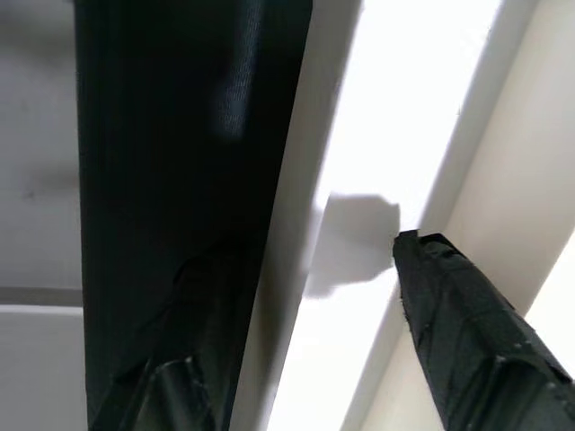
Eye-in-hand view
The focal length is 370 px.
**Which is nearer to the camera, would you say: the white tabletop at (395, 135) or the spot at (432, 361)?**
The spot at (432, 361).

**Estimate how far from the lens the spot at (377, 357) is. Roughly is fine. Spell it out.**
Thirteen centimetres.

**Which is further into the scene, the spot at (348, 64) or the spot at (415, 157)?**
The spot at (415, 157).

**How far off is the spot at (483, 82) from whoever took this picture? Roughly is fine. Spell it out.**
Ten centimetres.

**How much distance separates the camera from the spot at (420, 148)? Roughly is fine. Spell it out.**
Ten centimetres.

